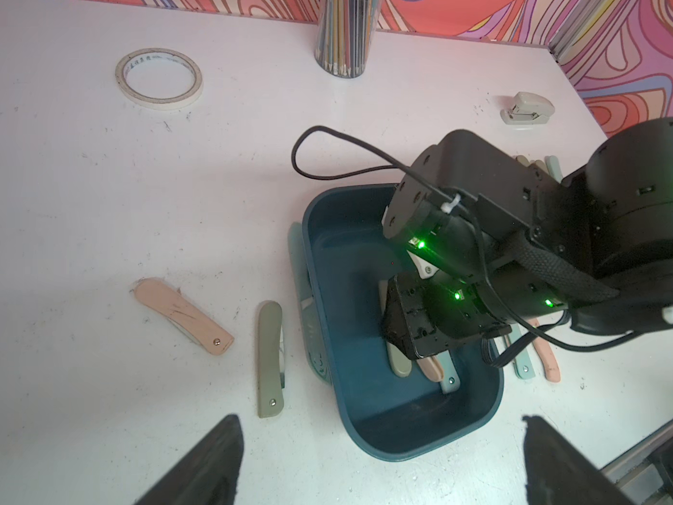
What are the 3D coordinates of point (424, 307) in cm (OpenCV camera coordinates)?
(7.3, 4.2, 25.6)

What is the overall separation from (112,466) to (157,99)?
14.11 inches

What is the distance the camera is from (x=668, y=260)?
0.117 meters

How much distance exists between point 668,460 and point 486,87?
58.7 cm

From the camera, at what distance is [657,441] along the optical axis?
13.65 inches

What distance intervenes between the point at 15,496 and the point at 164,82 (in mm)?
400

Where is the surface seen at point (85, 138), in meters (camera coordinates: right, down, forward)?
(-0.265, -0.115, 0.387)

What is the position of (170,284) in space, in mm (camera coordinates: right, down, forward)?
(-157, 29, 339)

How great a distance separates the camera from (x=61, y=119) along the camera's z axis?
392 millimetres

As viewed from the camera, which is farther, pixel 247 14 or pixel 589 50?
pixel 589 50

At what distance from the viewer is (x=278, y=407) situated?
30.3 cm

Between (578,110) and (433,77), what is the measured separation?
33.8 centimetres

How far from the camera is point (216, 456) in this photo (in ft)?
0.279

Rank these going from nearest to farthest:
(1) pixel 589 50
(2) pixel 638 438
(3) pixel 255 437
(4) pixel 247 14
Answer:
(3) pixel 255 437 → (2) pixel 638 438 → (4) pixel 247 14 → (1) pixel 589 50

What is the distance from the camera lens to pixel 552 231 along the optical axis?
14.6 centimetres

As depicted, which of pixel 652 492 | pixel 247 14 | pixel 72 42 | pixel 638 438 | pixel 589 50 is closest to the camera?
pixel 652 492

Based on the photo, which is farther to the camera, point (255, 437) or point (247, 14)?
point (247, 14)

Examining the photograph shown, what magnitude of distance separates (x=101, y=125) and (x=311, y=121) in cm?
23.7

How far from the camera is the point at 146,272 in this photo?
0.339 m

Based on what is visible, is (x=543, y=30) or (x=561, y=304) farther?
(x=543, y=30)

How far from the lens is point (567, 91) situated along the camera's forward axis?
25.12 inches

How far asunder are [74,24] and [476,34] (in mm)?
685

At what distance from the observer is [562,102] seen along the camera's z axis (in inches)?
24.23
